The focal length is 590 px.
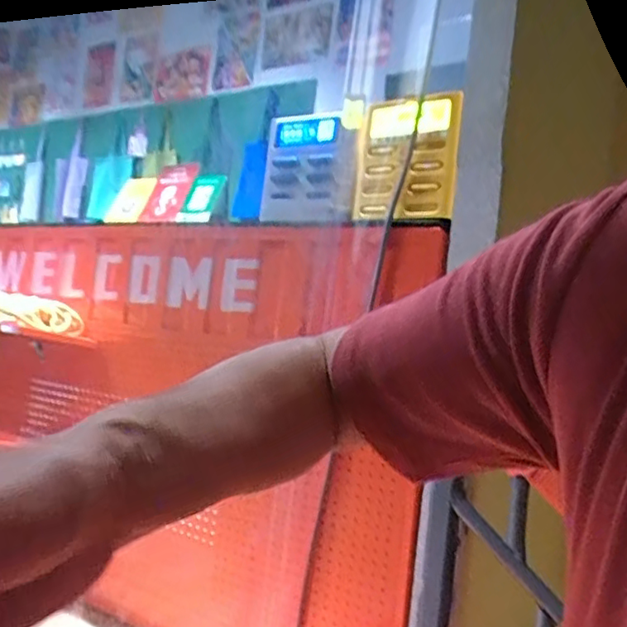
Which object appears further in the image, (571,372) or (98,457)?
(571,372)

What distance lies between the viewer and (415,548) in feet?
3.726

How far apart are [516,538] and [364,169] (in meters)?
0.781

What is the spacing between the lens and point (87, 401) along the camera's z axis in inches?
60.24

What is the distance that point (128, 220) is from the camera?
1.688 meters

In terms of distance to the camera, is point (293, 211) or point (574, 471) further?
point (293, 211)

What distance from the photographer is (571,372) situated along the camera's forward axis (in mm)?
243

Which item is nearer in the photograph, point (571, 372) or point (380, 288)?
point (571, 372)

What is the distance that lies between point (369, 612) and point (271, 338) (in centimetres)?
63.5

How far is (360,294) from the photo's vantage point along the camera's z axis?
1134mm

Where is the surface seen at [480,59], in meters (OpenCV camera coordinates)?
(0.334, -0.510, 1.184)

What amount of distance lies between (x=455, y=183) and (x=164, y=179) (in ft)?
2.721

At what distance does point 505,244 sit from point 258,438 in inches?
6.28

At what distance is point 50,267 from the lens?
5.736ft

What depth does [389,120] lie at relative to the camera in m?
1.300

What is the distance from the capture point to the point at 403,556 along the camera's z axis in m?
1.184

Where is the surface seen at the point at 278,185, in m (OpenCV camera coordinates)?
(-0.081, -0.296, 1.365)

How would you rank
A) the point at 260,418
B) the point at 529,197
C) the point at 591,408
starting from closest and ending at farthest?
1. the point at 591,408
2. the point at 260,418
3. the point at 529,197

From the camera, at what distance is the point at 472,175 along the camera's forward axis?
1.156m

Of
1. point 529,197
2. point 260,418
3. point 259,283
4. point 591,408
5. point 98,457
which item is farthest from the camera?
point 259,283

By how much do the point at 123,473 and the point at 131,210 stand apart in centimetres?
156.6

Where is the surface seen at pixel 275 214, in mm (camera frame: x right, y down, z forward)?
(-87, -228, 1364)

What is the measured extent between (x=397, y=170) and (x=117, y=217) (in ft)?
2.787
